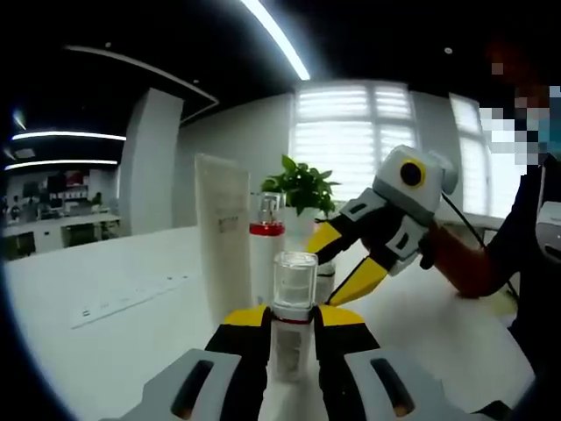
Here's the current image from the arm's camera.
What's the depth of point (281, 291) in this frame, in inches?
4.0 inches
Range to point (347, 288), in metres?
0.122 metres
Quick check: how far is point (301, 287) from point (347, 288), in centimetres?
4.4 centimetres
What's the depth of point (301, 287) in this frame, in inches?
3.8 inches
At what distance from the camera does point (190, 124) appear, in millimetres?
3179 millimetres
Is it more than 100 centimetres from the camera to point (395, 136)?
yes
